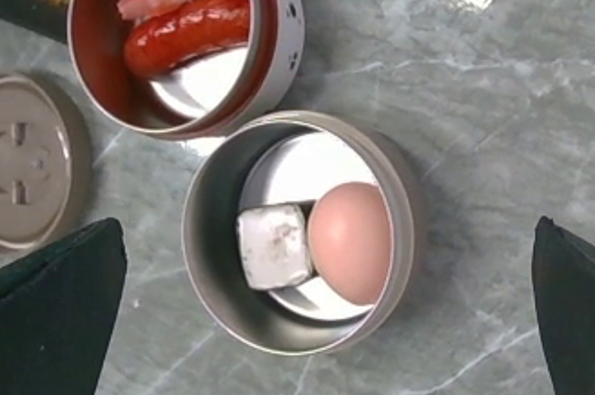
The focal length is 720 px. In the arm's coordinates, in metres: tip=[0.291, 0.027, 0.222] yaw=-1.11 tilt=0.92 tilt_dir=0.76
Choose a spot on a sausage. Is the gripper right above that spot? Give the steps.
Sausage: at (200, 28)
Spot straight below the gripper: (501, 181)
Error right in the image ≈ -0.147 m
Error up in the image ≈ 0.077 m
Image right, in the arm's axes = (cos(yaw), sin(yaw)) = (cos(-1.11), sin(-1.11)) = (0.445, -0.896)
Image up, in the arm's axes = (-sin(yaw), cos(yaw)) = (0.896, 0.445)
Move = error right × image right + error up × image up = -0.147 × (0.445, -0.896) + 0.077 × (0.896, 0.445) = (0.004, 0.166) m
Goal = tip + move = (0.291, 0.027) + (0.004, 0.166) = (0.295, 0.193) m
Distance to move = √(0.004² + 0.166²) = 0.166 m
Lined up (within 0.02 m)? 0.166 ≥ 0.02, so no
